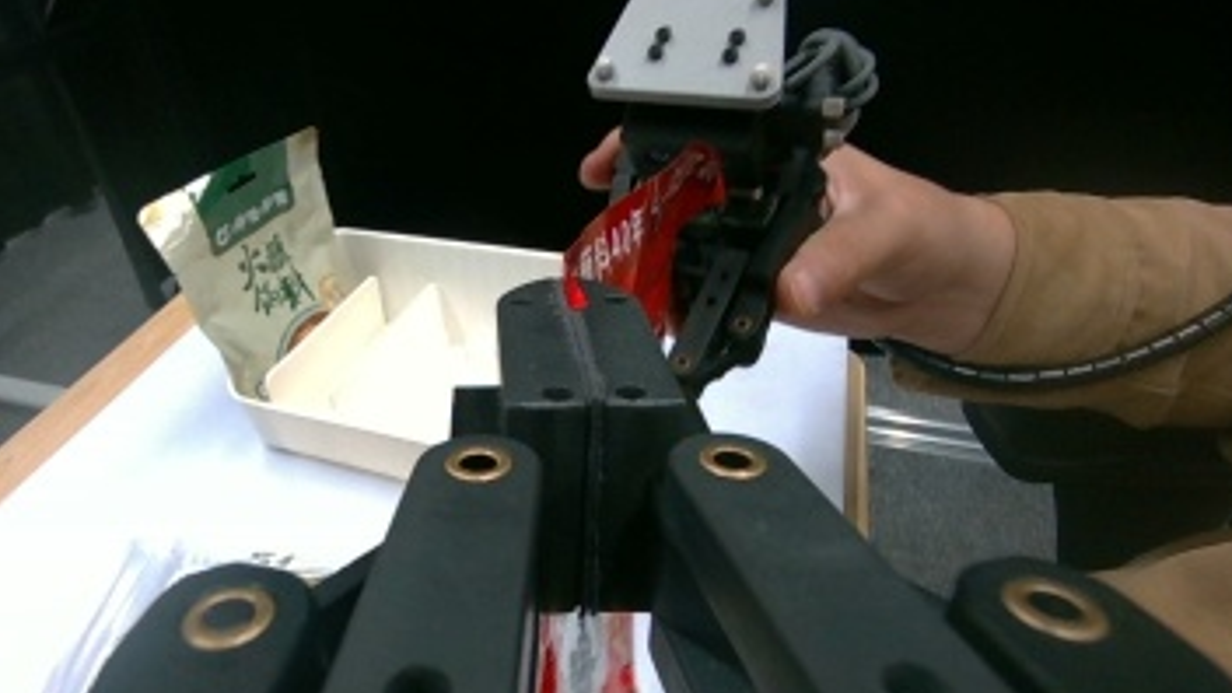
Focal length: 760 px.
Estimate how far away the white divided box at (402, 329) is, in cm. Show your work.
True span ≈ 16.4 cm
Edge pixels: (318, 455), (460, 243)
Apparent span = √((460 − 318)² + (455 − 243)²) = 255 px
Depth = focal length × true span / apparent span = 760 × 16.4 / 255 = 48.9 cm
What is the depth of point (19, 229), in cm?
234.9
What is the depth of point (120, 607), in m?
0.40
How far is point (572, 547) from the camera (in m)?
0.09
